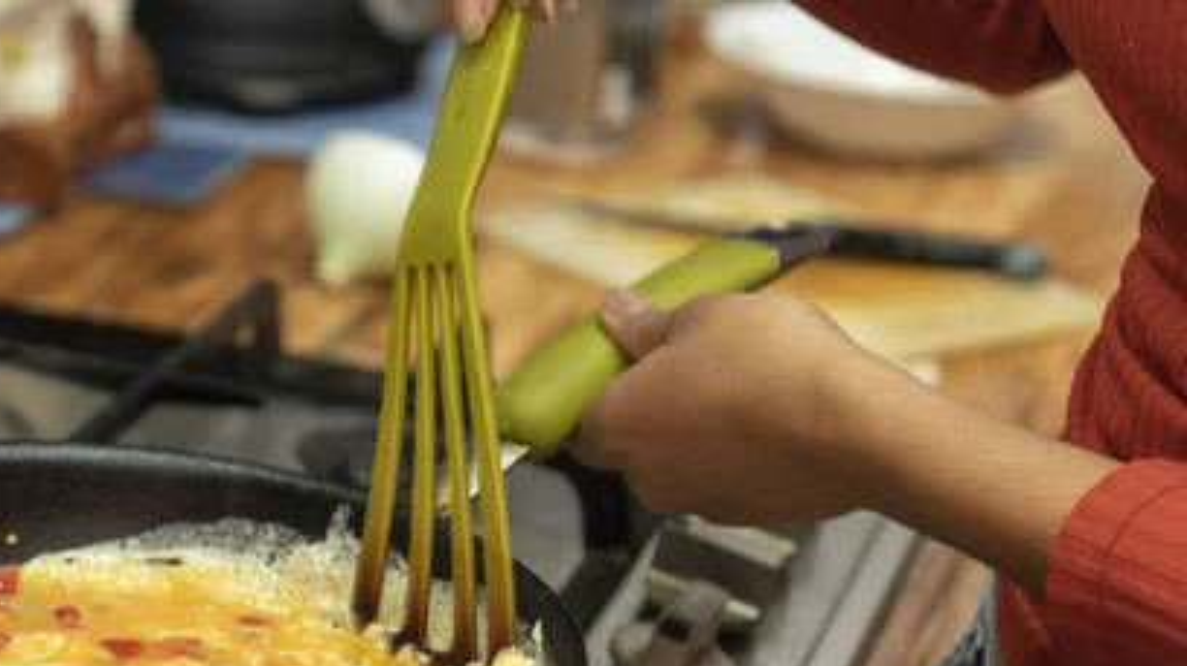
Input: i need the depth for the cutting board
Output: 1.52 m
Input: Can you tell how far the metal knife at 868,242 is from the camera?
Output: 1.52 m
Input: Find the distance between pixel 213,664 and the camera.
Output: 1.08 m
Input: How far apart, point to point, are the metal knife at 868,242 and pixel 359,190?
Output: 0.21 m
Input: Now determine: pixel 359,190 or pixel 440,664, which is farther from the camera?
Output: pixel 359,190
